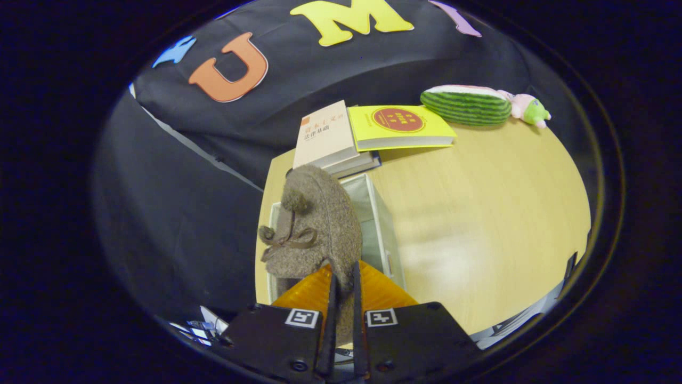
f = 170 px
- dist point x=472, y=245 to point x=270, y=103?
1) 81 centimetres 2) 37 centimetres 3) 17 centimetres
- 1
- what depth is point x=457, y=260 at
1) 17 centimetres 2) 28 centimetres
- 2
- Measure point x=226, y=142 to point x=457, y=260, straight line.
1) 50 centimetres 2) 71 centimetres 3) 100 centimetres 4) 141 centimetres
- 3
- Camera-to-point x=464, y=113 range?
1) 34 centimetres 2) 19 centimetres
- 1
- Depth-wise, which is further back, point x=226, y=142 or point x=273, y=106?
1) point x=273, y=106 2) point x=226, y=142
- 2
